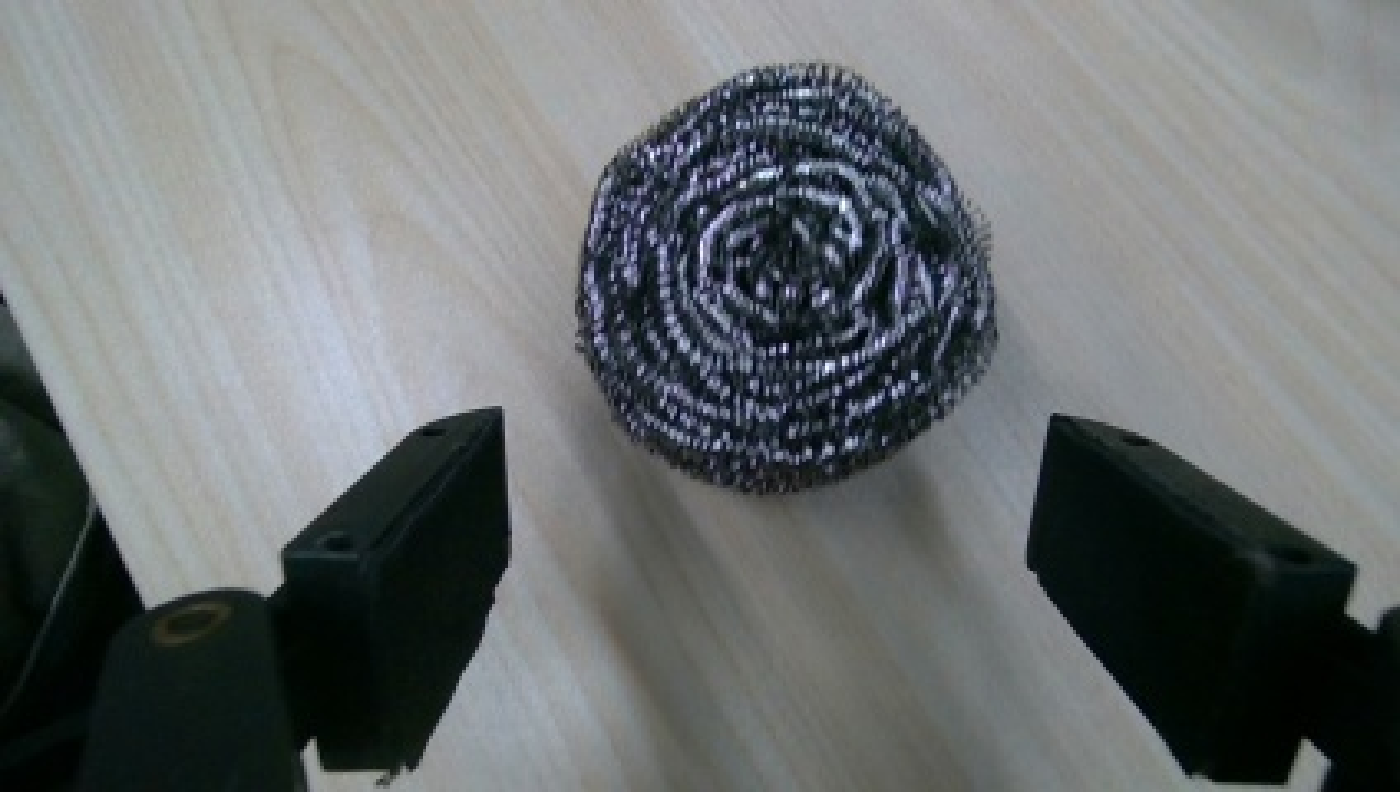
To grasp the steel scourer at (787, 275), the gripper must open about 5 centimeters.
The camera depth at the steel scourer at (787, 275) is 9 centimeters.
